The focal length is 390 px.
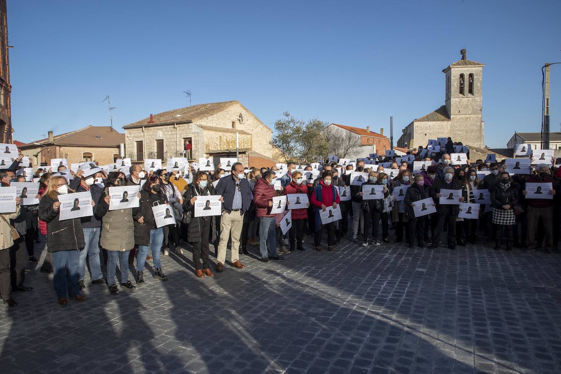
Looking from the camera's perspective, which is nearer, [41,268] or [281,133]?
[41,268]

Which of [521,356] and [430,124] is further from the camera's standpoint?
[430,124]

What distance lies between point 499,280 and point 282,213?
468cm

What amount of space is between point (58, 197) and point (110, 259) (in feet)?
4.58

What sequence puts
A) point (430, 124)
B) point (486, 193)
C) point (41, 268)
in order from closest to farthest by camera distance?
point (41, 268)
point (486, 193)
point (430, 124)

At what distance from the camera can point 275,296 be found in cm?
632

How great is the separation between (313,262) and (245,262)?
5.04ft

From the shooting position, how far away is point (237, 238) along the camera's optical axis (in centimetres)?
821

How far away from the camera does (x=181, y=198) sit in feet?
29.2

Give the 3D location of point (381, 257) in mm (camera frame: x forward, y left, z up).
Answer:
(9008, -2351, -1623)

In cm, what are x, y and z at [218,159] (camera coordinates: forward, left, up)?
(4072, 652, 293)

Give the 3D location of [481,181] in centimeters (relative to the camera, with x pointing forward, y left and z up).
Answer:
(1039, -536, 16)

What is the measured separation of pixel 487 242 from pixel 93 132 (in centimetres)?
6129

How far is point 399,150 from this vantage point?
206 ft

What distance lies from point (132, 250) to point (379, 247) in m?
6.05

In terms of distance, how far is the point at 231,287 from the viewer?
22.6ft

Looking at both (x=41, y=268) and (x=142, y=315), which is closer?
(x=142, y=315)

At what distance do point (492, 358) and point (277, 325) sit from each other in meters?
2.52

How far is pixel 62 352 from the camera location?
4.48 m

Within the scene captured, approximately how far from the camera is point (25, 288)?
22.4 feet

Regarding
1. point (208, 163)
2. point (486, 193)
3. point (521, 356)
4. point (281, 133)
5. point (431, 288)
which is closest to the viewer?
point (521, 356)

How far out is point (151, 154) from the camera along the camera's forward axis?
45.8 meters

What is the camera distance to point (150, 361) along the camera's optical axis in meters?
4.25
